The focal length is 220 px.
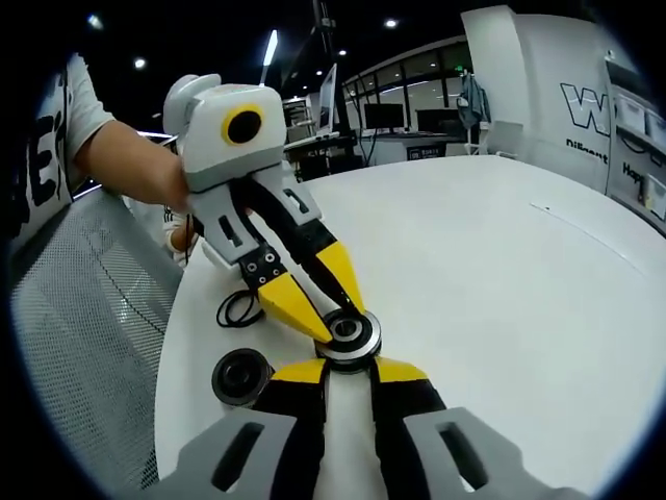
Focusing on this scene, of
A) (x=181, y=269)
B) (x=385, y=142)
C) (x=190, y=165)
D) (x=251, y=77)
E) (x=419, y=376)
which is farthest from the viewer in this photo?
(x=251, y=77)

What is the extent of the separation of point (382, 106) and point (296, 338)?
279.8cm

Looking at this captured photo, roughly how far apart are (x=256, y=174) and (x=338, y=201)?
25.0 cm

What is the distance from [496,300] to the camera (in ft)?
0.474

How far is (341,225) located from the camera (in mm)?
298

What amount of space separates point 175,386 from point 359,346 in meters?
0.149

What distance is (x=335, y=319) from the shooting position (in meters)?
0.136

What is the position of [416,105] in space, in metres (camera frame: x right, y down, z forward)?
(1.297, -2.664, 3.088)

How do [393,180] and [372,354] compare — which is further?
[393,180]

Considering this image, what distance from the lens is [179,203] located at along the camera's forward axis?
141 mm

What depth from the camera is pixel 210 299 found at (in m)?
0.200

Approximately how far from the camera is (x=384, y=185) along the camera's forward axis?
1.440ft

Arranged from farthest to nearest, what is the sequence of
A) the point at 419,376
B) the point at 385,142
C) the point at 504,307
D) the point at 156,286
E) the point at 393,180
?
the point at 385,142 > the point at 393,180 > the point at 156,286 > the point at 504,307 > the point at 419,376

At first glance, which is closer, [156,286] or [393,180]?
[156,286]

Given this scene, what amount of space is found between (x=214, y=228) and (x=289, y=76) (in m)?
0.886

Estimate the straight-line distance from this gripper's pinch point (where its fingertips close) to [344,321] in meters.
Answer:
0.023

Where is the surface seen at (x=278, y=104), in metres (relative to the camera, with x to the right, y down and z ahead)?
(-0.042, -0.099, 0.115)

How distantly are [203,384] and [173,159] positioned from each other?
186 millimetres

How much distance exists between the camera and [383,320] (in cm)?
15.4

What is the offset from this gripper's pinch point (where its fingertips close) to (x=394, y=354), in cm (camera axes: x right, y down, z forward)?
(2.9, 0.1, 0.2)

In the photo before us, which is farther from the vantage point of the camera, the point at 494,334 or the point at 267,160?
the point at 267,160

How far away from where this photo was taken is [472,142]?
192.8cm

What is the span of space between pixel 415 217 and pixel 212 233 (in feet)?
0.829

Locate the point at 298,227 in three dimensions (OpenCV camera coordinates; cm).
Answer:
(-2.9, -1.9, 14.1)

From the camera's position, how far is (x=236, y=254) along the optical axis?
118mm

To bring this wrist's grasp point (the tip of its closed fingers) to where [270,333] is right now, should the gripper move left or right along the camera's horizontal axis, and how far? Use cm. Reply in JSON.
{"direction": "left", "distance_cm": 6.1}

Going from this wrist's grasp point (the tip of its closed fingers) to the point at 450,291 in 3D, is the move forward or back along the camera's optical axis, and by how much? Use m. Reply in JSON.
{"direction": "forward", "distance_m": 0.040}
